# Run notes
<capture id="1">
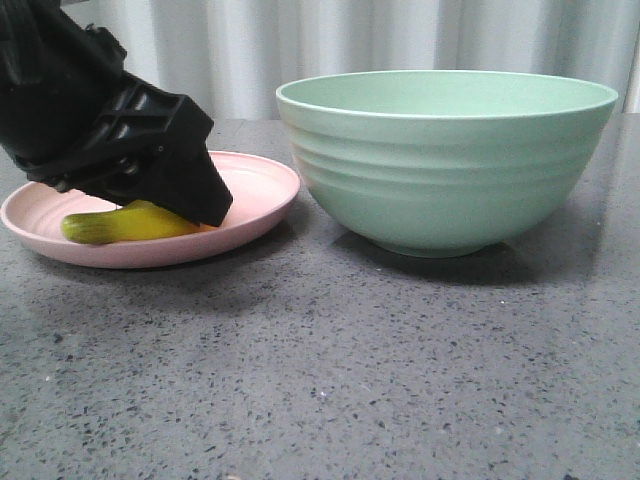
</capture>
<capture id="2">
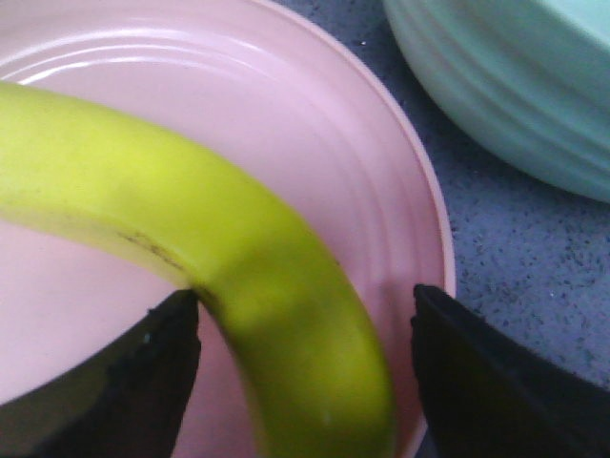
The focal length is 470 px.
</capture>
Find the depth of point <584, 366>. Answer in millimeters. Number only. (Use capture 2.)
161
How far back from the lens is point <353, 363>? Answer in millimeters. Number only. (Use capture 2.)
109
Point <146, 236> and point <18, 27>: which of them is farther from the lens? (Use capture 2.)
point <18, 27>
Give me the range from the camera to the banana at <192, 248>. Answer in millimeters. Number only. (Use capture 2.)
113
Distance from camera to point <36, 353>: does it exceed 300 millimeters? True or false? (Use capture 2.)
false
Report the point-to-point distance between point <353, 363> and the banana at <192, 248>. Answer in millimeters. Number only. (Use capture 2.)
47
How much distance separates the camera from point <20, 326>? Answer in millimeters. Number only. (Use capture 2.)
143
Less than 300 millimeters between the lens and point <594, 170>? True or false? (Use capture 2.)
true
